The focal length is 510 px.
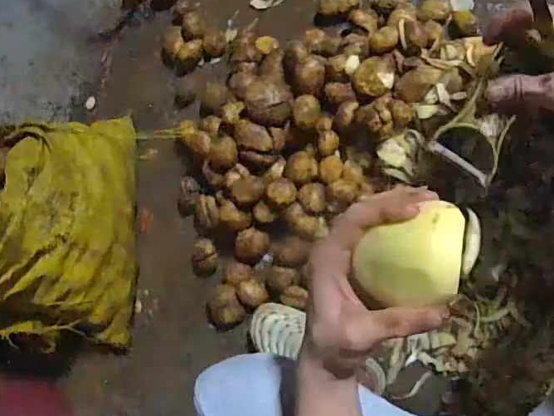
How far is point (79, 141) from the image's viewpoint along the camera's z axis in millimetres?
1044

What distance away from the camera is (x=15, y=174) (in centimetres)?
88.5

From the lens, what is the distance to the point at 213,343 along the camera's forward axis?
1073 millimetres

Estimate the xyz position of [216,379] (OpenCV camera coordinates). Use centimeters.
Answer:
(-6.5, 16.7, 48.2)

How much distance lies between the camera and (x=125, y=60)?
4.462ft

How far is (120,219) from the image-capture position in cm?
105.0

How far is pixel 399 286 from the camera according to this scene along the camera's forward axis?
0.312 m

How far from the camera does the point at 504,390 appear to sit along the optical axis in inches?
30.40

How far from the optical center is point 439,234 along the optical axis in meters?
0.302

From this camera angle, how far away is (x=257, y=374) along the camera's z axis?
47.7 cm
